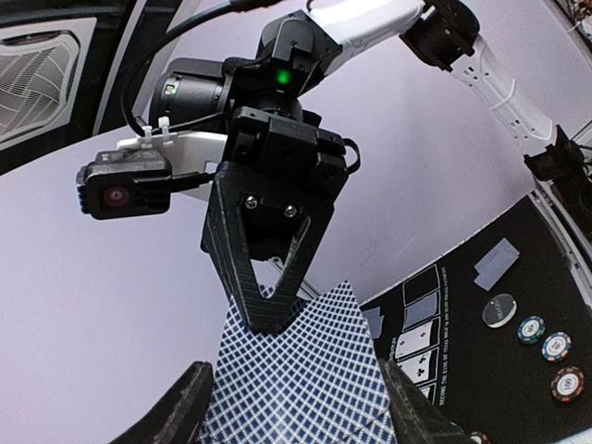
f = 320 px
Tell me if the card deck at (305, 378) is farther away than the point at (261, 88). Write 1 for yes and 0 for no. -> 0
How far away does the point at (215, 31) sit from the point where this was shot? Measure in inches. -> Approx. 29.9 in.
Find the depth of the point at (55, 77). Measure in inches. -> Approx. 55.1 in.
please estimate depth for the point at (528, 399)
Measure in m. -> Approx. 0.256 m.
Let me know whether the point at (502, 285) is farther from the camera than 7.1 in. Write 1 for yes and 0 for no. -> 1
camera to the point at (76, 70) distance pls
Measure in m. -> Approx. 1.531 m.
